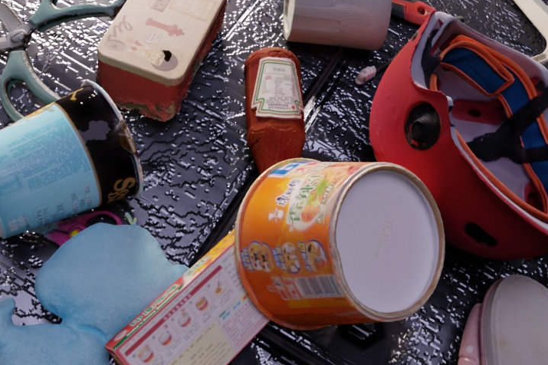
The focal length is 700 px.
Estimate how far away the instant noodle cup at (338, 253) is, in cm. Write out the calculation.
Edge pixels: (234, 243), (444, 243)
Real span: about 17.1 cm
Apparent span = 444 - 234 = 210 px
Depth = focal length * real span / apparent span = 700 * 17.1 / 210 = 57.0 cm
